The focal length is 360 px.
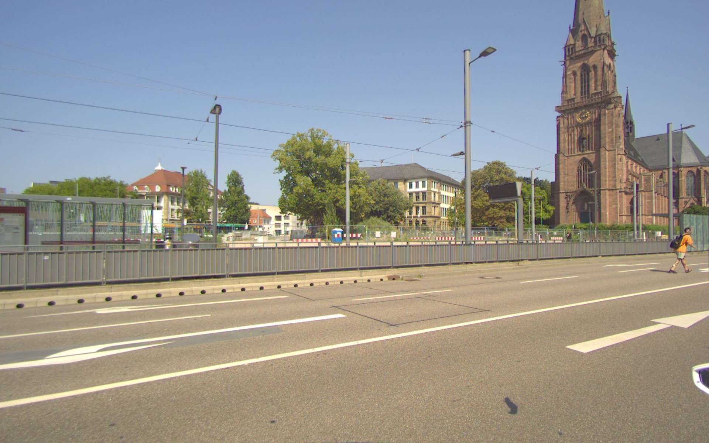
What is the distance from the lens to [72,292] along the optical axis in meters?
8.19

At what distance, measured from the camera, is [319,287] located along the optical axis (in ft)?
32.5

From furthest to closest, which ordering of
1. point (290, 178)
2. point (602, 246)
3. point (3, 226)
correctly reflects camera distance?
point (290, 178) > point (602, 246) > point (3, 226)

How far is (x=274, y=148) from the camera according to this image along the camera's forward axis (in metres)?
66.8

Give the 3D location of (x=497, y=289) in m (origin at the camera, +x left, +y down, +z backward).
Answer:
(-3.50, 1.57, -9.07)

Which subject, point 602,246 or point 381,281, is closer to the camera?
point 381,281

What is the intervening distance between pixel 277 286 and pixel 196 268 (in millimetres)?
2188

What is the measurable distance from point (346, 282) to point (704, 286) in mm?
9312

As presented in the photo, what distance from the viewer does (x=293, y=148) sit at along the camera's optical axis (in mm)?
71008

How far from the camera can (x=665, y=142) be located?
84.1 ft

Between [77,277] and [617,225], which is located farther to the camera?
[617,225]

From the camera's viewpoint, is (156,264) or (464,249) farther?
(464,249)

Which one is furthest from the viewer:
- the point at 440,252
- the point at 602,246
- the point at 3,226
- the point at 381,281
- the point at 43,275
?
the point at 602,246

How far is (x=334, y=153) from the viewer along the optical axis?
226 ft

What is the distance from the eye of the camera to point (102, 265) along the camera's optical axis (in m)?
8.71

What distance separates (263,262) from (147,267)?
117 inches

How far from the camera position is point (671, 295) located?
26.2 feet

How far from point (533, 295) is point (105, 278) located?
32.9ft

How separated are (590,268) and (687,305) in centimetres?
799

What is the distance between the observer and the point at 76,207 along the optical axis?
17099 millimetres

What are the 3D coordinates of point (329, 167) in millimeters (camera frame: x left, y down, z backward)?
(5199, -10279, -67832)

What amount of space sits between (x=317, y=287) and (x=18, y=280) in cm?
663

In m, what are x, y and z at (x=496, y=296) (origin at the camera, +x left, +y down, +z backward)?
(-3.02, 1.52, -7.91)
